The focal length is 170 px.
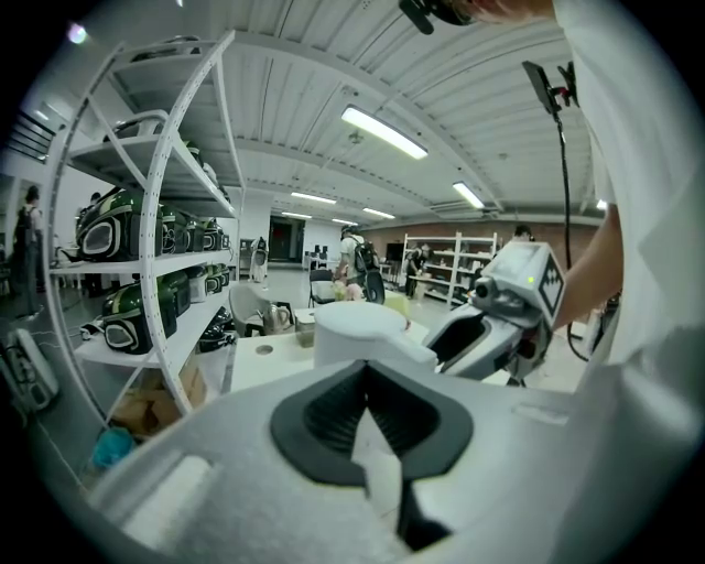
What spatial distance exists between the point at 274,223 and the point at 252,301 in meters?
4.773

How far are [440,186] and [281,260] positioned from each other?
202.76 inches

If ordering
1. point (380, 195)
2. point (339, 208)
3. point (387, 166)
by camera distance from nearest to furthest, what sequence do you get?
point (387, 166) < point (380, 195) < point (339, 208)

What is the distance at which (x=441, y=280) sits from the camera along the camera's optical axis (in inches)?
177.70

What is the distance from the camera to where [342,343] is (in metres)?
0.185

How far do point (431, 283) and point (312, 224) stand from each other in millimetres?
4204

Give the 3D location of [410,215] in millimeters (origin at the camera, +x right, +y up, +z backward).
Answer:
(1615, 2086, -5112)

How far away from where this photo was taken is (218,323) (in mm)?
1312

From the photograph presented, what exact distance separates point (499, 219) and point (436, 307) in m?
2.827

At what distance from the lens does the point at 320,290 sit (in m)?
2.263

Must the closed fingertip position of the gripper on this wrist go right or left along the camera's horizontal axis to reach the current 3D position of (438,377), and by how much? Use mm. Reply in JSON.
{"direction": "right", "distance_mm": 33}

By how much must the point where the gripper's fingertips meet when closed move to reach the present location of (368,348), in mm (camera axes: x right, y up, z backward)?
(1, -24, -67)

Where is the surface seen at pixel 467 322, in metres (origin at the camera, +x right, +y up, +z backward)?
(0.136, -0.055, -0.188)

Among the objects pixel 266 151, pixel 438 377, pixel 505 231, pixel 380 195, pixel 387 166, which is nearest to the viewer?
pixel 438 377

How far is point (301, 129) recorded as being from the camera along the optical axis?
6.290ft

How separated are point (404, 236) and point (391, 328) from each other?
19.226 feet

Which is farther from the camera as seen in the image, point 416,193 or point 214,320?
point 416,193

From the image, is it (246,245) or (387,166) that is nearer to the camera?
(387,166)

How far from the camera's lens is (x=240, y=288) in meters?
1.099

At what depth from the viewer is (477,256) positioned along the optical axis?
366.6cm

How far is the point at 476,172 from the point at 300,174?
3.716m

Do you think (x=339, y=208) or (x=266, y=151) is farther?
(x=339, y=208)

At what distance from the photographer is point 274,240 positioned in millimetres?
5110

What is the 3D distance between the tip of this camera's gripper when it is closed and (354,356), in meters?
0.082

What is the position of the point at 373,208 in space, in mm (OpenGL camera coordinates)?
(410, 2194, -4927)

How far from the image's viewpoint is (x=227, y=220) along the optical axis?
166.61 inches

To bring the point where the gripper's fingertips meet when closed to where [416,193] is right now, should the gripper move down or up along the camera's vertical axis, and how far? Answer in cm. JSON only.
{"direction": "up", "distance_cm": 232.6}
